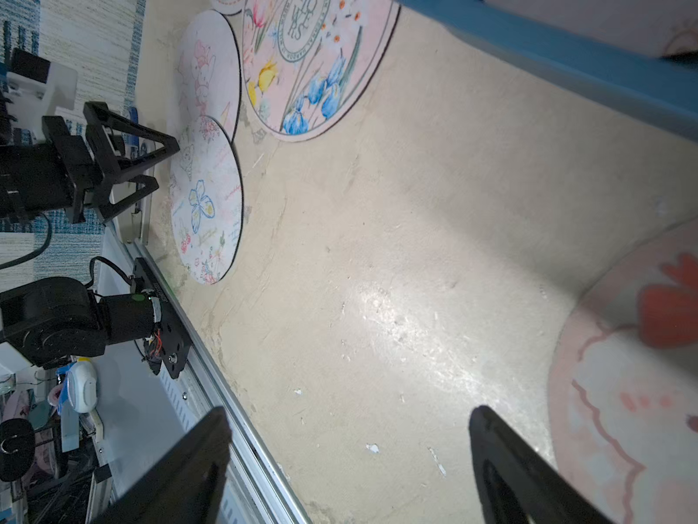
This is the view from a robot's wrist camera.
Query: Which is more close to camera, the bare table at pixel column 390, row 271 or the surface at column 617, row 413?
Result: surface at column 617, row 413
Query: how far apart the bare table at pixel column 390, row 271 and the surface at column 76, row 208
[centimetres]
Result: 31.4
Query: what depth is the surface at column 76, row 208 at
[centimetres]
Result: 28.9
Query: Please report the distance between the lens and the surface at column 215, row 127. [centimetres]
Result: 33.1
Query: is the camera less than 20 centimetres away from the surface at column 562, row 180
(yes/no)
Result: yes
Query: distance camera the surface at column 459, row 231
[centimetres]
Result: 17.1
